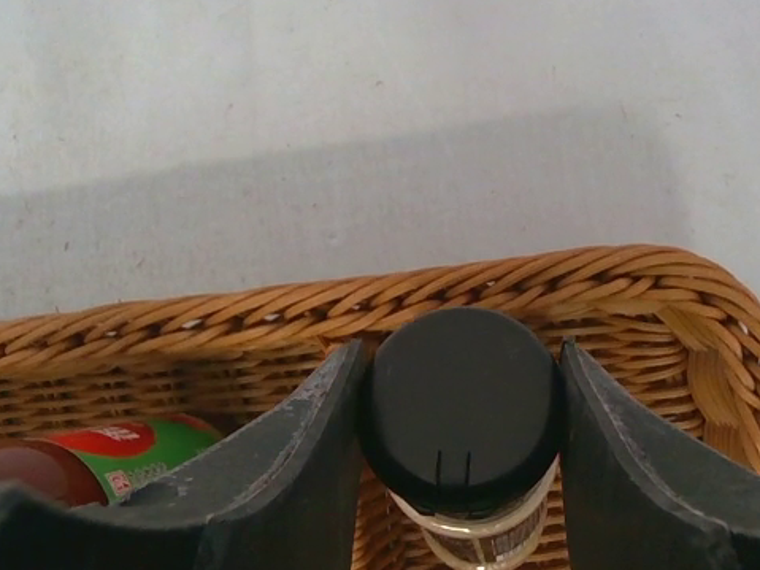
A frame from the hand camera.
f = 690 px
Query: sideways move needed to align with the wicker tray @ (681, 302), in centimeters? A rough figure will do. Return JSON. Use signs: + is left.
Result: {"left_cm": -6}
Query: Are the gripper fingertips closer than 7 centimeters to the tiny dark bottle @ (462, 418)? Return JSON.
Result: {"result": true}
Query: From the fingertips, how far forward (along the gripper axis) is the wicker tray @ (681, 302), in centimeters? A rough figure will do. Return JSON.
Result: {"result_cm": 3}
